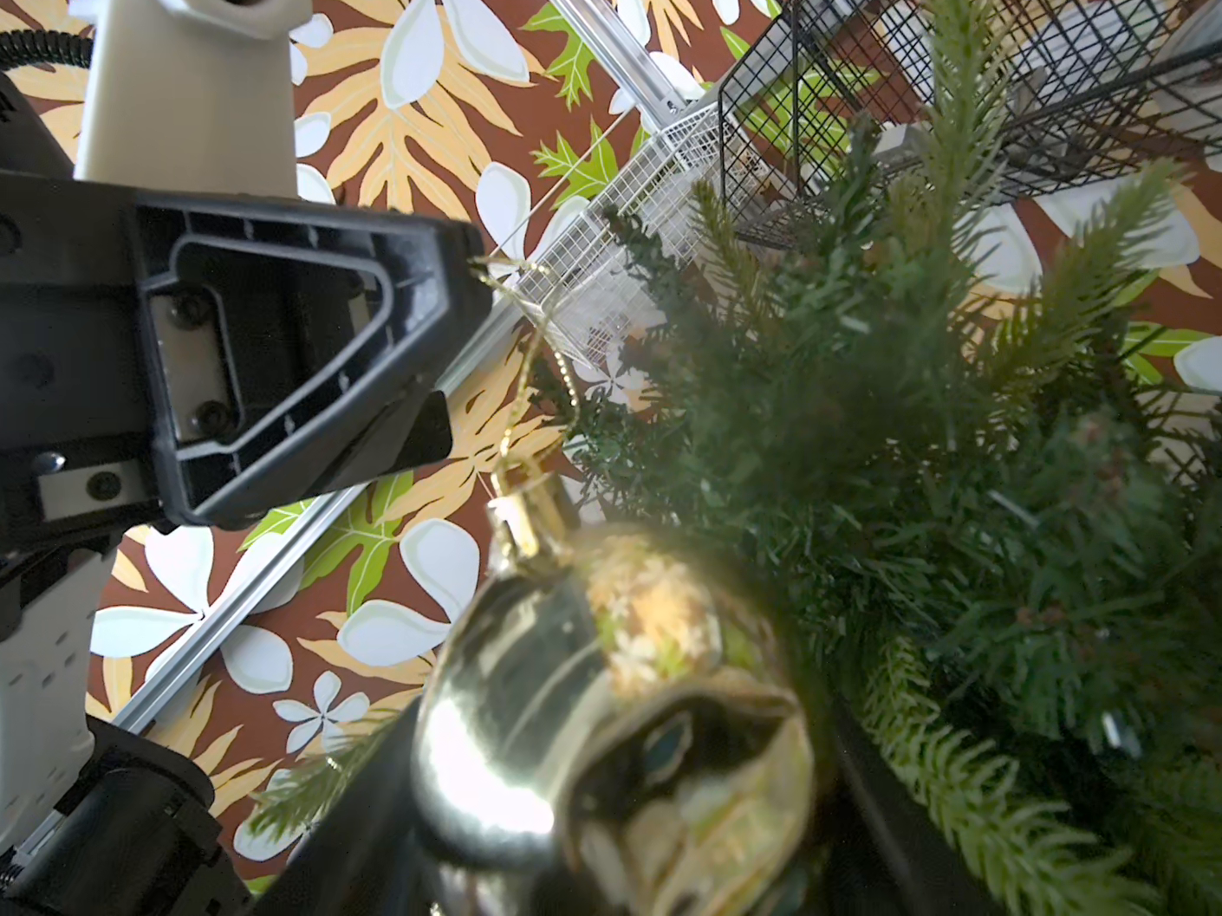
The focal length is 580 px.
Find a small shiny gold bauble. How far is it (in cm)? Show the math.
Pixel: (620, 766)
Opposite edges: (436, 668), (815, 804)
Apparent size = sqrt((815 - 436)^2 + (804 - 668)^2) = 403 px
Actual size: about 4.6 cm
Depth = focal length * actual size / apparent size = 580 * 4.6 / 403 = 6.6 cm
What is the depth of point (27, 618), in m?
0.225
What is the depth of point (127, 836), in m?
0.330
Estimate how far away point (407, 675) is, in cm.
70.9
